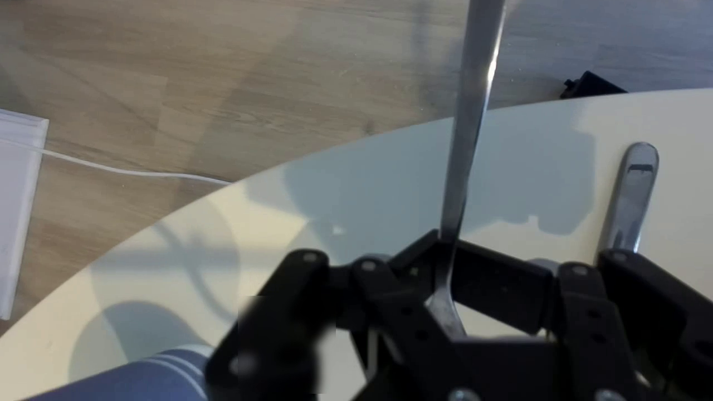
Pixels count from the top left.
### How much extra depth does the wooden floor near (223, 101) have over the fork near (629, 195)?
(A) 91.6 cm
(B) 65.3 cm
A

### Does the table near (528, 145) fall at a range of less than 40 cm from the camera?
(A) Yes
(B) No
A

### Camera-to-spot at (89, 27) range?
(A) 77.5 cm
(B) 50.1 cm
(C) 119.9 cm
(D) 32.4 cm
C

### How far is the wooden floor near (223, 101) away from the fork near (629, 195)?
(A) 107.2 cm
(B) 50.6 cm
A

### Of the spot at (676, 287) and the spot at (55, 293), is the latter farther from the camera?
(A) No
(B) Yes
B

